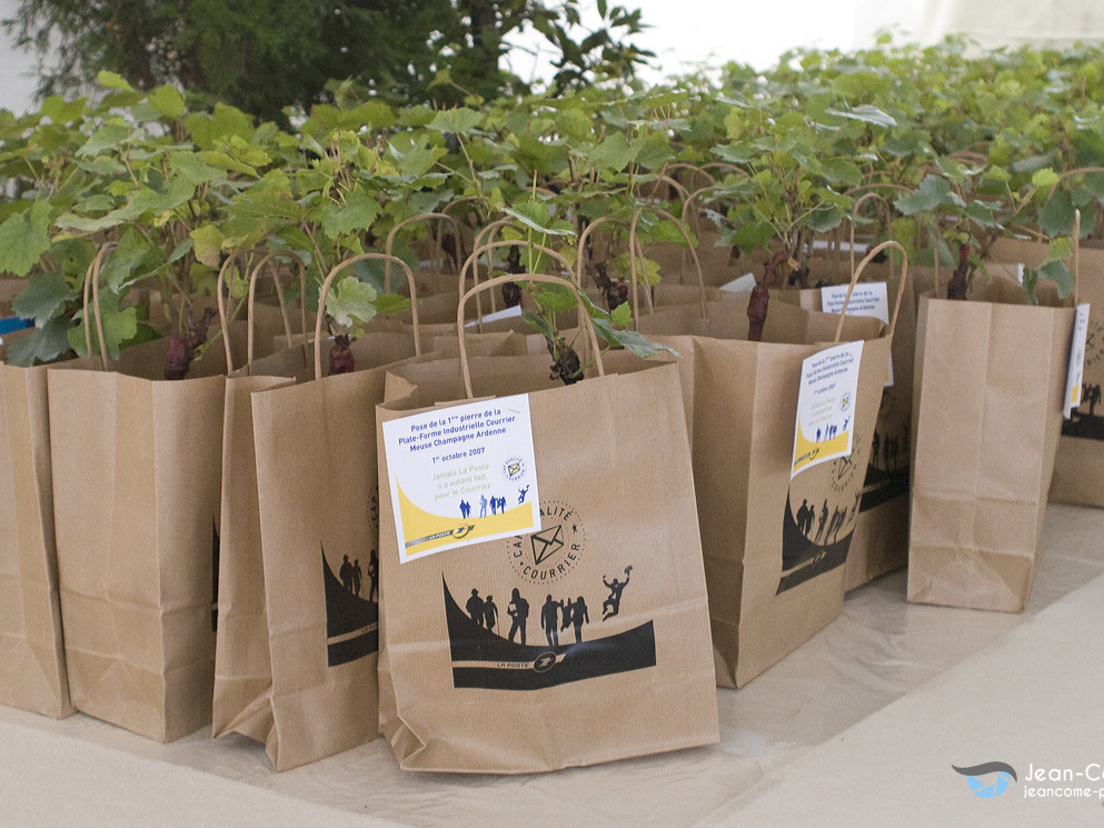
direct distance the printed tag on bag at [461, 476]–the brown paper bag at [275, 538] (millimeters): 132
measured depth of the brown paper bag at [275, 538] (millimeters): 998
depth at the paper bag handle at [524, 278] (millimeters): 948
